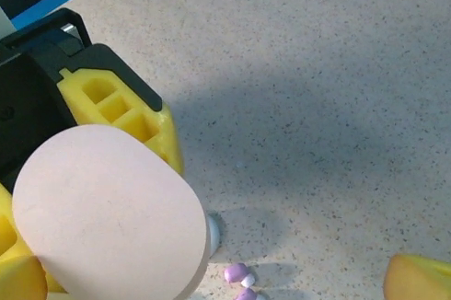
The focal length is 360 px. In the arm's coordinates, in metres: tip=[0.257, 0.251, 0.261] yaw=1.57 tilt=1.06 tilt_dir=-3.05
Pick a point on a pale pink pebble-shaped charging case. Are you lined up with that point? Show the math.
Pale pink pebble-shaped charging case: at (110, 220)
Going straight down, the gripper lands at: (213, 274)
Offset right in the image ~ -0.024 m
Offset up in the image ~ 0.012 m
Image right, in the arm's axes = (cos(yaw), sin(yaw)) = (cos(1.57), sin(1.57)) = (0.001, 1.000)
Image up, in the arm's axes = (-sin(yaw), cos(yaw)) = (-1.000, 0.001)
Move = offset right * image right + offset up * image up = -0.024 * (0.001, 1.000) + 0.012 * (-1.000, 0.001) = (-0.012, -0.024) m
Target = tip + move = (0.257, 0.251) + (-0.012, -0.024) = (0.245, 0.227) m
Length of the move = sqrt((-0.012)**2 + (-0.024)**2) = 0.027 m
Lined up (within 0.02 m)? 0.027 >= 0.02, so no
